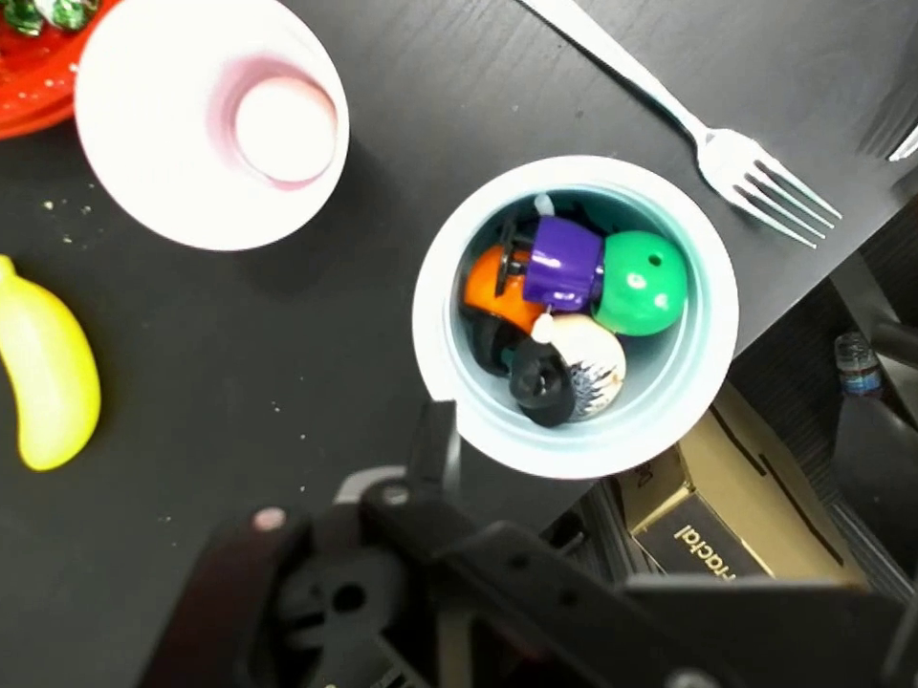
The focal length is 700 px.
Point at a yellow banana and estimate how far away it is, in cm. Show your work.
Position in the image: (44, 363)
Endpoints: (13, 264), (72, 459)
Apparent size = √((72 - 13)² + (459 - 264)²) = 204 px
Actual size ≈ 8.9 cm
Distance from the camera = focal length × actual size / apparent size = 700 × 8.9 / 204 = 30.5 cm
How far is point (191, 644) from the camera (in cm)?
8.3
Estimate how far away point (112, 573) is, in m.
0.345
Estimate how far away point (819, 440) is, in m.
1.151
